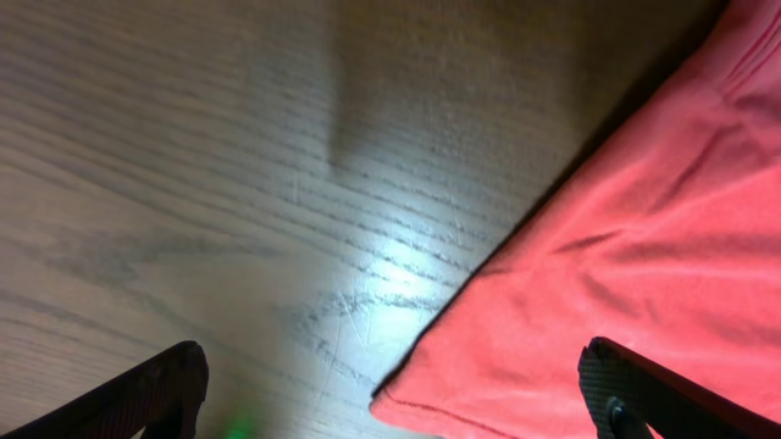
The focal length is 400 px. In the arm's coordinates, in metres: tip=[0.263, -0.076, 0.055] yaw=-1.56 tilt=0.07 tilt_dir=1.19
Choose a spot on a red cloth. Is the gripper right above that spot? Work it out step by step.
Red cloth: at (641, 264)
Going straight down, the gripper lands at: (403, 233)
Gap right in the image ≈ 0.093 m
Gap up in the image ≈ -0.008 m
Image right, in the arm's axes = (cos(yaw), sin(yaw)) = (cos(-1.56), sin(-1.56)) = (0.011, -1.000)
Image up, in the arm's axes = (-sin(yaw), cos(yaw)) = (1.000, 0.011)
Move = gap right × image right + gap up × image up = 0.093 × (0.011, -1.000) + (-0.008) × (1.000, 0.011) = (-0.007, -0.093) m
New position = tip + move = (0.263, -0.076) + (-0.007, -0.093) = (0.256, -0.169) m
Distance to move = √((-0.007)² + (-0.093)²) = 0.093 m
Lined up (within 0.02 m)? 0.093 ≥ 0.02, so no
